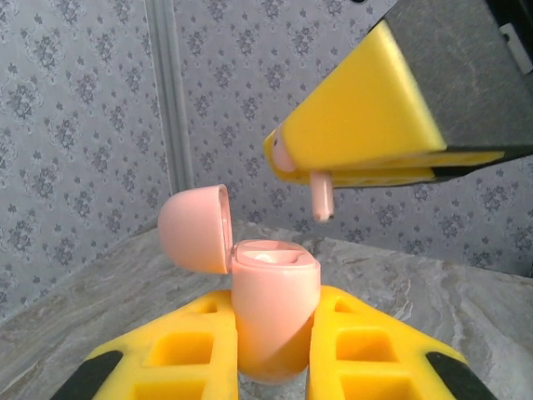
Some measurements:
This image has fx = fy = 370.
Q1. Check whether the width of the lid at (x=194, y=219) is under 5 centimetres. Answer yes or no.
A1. Yes.

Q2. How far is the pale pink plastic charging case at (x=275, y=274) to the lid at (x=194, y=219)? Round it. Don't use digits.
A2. Three centimetres.

